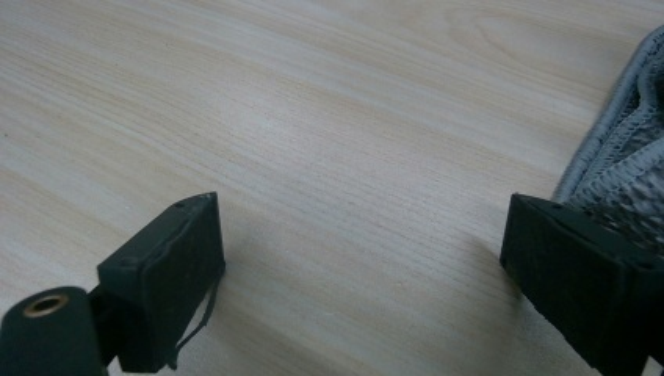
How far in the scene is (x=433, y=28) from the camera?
0.152 m

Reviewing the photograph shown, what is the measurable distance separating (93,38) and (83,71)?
2.1 centimetres

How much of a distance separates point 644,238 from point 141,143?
152mm

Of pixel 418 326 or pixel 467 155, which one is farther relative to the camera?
pixel 467 155

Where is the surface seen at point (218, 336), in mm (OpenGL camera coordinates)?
(-31, -41, -94)

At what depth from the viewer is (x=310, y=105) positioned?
13.2cm

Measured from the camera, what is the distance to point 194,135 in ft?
0.412

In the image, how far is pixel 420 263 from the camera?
0.337 feet

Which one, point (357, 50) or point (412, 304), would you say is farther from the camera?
point (357, 50)

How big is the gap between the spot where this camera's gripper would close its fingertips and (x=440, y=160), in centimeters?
3.4

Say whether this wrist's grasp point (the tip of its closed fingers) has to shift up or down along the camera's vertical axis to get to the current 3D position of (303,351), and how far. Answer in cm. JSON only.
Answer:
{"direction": "down", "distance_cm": 3.8}

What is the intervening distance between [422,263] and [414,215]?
1.6 cm

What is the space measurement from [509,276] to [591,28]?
0.414 feet

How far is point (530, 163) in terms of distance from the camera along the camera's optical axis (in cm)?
11.9

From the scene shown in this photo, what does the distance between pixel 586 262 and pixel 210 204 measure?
0.079 meters

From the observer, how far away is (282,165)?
0.391ft

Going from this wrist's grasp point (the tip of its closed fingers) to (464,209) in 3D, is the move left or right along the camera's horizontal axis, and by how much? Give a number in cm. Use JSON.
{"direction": "right", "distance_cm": 3.4}

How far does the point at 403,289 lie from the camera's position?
0.099 m

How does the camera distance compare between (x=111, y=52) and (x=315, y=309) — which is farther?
(x=111, y=52)

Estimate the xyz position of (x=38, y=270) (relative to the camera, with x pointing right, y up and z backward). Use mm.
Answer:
(-89, -25, -102)

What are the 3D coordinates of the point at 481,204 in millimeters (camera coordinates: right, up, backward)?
(49, -6, -111)

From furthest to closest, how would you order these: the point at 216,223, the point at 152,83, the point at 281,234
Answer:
the point at 152,83
the point at 281,234
the point at 216,223

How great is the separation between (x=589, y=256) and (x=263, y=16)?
15.4 centimetres

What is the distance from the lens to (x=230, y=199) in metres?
0.113

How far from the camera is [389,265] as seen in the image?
0.336ft

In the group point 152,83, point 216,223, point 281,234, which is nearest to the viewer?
point 216,223

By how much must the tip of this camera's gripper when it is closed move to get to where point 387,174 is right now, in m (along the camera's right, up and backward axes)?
(0.010, 0.011, -0.005)
